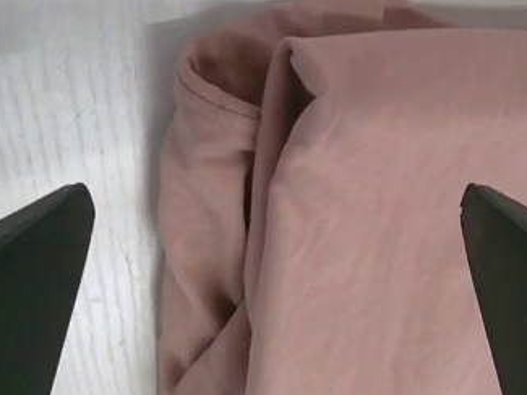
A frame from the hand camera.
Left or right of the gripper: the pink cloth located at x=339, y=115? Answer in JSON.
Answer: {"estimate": "right"}
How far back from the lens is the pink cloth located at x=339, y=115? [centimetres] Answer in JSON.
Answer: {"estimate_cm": 18.1}
